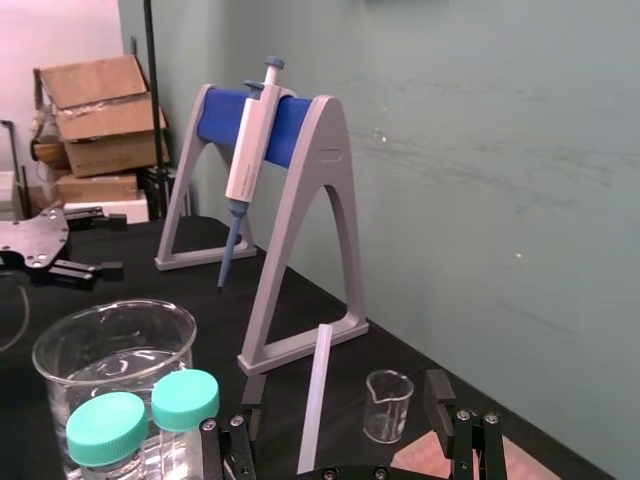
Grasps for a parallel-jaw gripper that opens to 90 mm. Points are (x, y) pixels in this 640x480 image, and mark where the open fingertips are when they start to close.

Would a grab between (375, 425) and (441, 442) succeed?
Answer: No

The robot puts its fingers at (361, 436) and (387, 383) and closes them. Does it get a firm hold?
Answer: Yes

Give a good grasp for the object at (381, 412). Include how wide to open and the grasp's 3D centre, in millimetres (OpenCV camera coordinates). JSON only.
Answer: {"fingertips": [[351, 402], [419, 419]], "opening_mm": 61, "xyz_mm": [54, 146, 347]}

